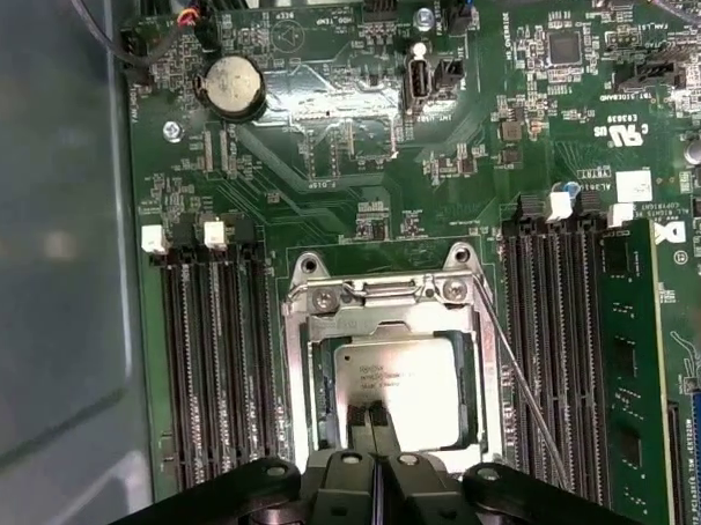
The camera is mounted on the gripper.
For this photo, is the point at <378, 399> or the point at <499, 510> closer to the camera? the point at <499, 510>
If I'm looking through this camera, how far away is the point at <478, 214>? about 16.9 centimetres
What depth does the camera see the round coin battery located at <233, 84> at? about 16.0 centimetres
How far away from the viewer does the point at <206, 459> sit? about 16.3 centimetres
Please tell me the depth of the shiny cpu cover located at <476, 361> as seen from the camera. about 16.4 centimetres
